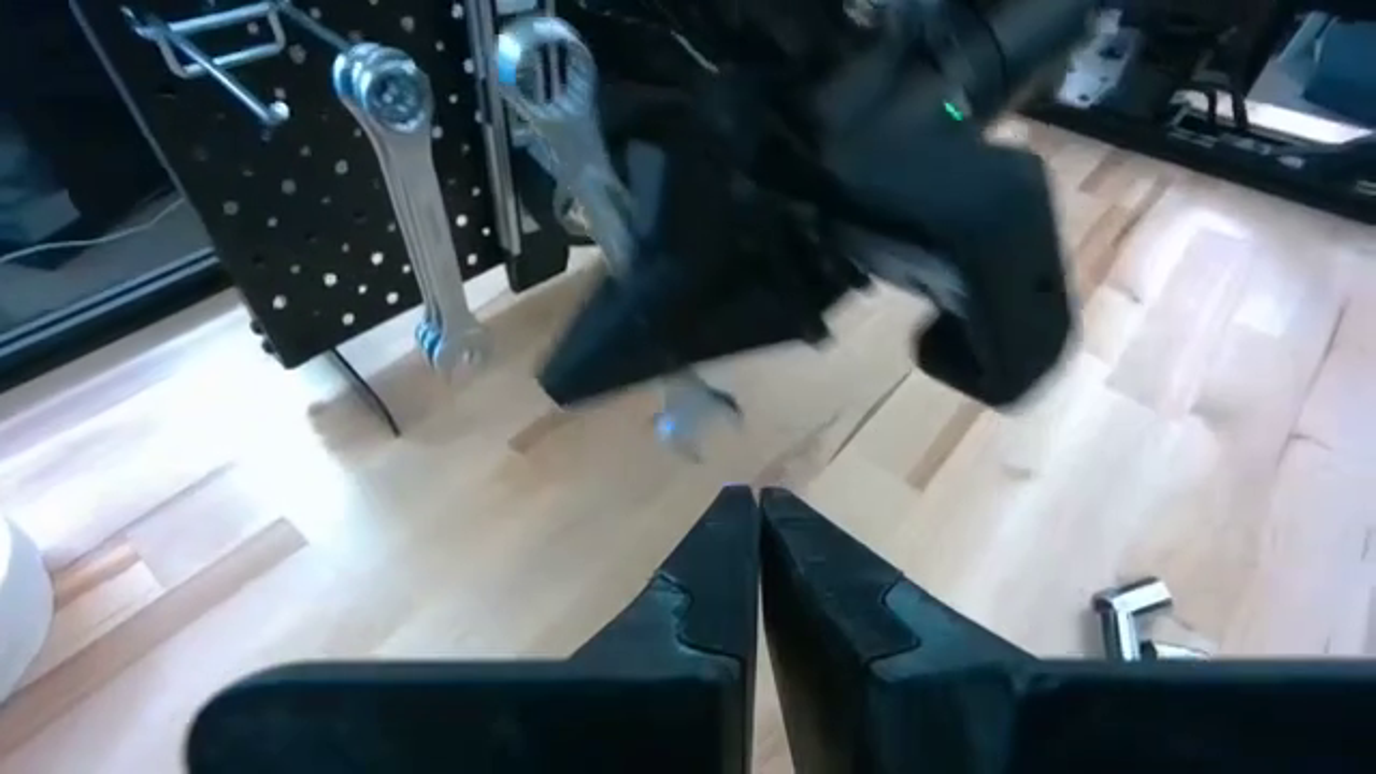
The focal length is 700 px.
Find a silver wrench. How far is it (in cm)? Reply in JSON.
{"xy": [379, 78], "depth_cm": 21.4}
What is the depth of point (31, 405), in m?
0.365
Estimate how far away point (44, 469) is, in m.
0.338
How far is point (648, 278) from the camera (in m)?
0.193
